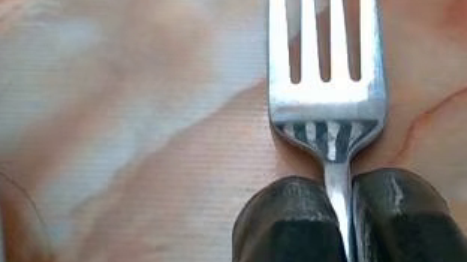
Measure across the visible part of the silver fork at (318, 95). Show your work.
Actual size ≈ 2.5 cm
Edge pixels: (268, 95), (386, 95)
Apparent size = 386 - 268 = 118 px
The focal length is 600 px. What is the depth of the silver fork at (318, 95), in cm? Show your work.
Depth = focal length × actual size / apparent size = 600 × 2.5 / 118 = 12.7 cm
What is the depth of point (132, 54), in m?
0.133
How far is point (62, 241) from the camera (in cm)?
10.7
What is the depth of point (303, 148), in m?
0.121
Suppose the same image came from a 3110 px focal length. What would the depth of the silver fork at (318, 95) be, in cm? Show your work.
Depth = focal length × actual size / apparent size = 3110 × 2.5 / 118 = 65.9 cm
